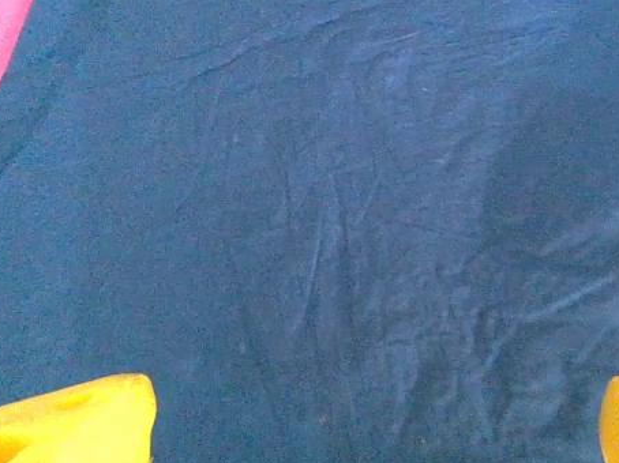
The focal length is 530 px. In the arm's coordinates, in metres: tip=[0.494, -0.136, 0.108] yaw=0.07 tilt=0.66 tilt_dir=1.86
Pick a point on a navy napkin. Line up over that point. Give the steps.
Navy napkin: at (400, 181)
Spot straight below the gripper: (398, 382)
Gap right in the picture ≈ 0.001 m
Gap up in the picture ≈ 0.045 m
Picture right, in the arm's axes = (cos(yaw), sin(yaw)) = (cos(0.07), sin(0.07)) = (0.998, 0.070)
Picture up, in the arm's axes = (-sin(yaw), cos(yaw)) = (-0.070, 0.998)
Move = gap right · picture right + gap up · picture up = 0.001 · (0.998, 0.070) + 0.045 · (-0.070, 0.998) = (-0.002, 0.045) m
Target = tip + move = (0.494, -0.136) + (-0.002, 0.045) = (0.492, -0.091) m
Distance to move = √((-0.002)² + 0.045²) = 0.045 m
Lined up before moving (within 0.02 m)? 0.045 ≥ 0.02, so no
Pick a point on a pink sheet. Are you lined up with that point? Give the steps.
Pink sheet: at (11, 11)
Spot straight below the gripper: (398, 382)
Gap right in the picture ≈ -0.106 m
Gap up in the picture ≈ 0.098 m
Picture right, in the arm's axes = (cos(yaw), sin(yaw)) = (cos(0.07), sin(0.07)) = (0.998, 0.070)
Picture up, in the arm's axes = (-sin(yaw), cos(yaw)) = (-0.070, 0.998)
Move = gap right · picture right + gap up · picture up = -0.106 · (0.998, 0.070) + 0.098 · (-0.070, 0.998) = (-0.113, 0.090) m
Target = tip + move = (0.494, -0.136) + (-0.113, 0.090) = (0.381, -0.046) m
Distance to move = √((-0.113)² + 0.090²) = 0.144 m
Lined up (within 0.02 m)? 0.144 ≥ 0.02, so no
